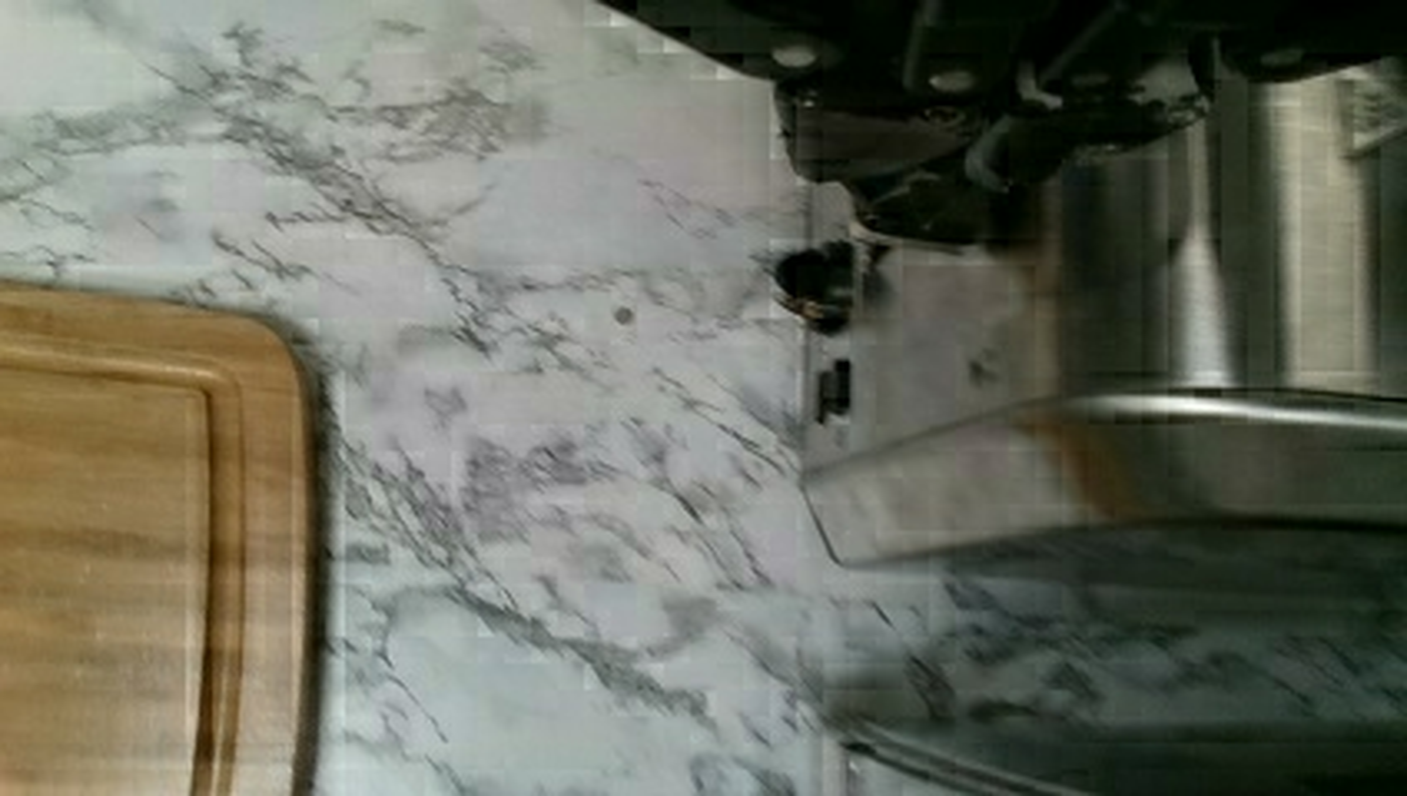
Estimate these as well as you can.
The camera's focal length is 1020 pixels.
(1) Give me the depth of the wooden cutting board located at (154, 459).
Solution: 0.287 m from the camera.
